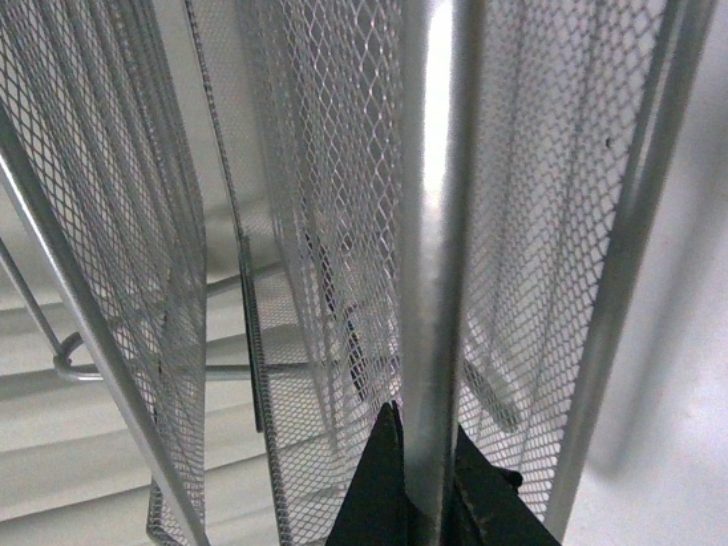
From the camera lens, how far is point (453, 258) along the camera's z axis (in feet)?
0.213

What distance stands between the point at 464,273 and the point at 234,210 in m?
0.420

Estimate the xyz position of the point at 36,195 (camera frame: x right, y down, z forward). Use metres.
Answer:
(-0.067, -0.016, 0.106)

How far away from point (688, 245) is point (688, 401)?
5.0cm

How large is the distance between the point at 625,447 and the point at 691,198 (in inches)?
3.92

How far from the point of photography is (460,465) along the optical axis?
77 mm

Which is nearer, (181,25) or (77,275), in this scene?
(77,275)

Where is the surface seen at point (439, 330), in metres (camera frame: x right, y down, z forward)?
(0.009, 0.007, 0.066)

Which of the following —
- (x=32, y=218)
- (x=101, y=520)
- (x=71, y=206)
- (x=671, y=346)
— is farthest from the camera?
(x=101, y=520)

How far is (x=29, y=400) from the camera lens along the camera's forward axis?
1.608 feet

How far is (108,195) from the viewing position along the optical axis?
16.5 cm

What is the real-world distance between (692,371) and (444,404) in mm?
126

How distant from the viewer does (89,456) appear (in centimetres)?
55.4

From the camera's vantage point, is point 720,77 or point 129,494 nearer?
point 720,77

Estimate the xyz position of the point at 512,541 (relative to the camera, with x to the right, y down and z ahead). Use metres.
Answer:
(0.018, 0.033, 0.064)

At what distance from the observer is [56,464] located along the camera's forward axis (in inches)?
21.39

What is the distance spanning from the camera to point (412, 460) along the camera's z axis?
7.3 cm

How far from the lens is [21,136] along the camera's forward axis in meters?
0.108

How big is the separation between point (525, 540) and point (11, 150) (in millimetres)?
112

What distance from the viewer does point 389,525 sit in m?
0.066

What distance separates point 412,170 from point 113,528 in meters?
0.708

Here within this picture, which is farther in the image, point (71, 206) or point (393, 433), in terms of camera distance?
point (71, 206)

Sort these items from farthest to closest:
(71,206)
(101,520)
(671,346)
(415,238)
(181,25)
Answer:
(101,520) > (181,25) > (671,346) > (71,206) > (415,238)
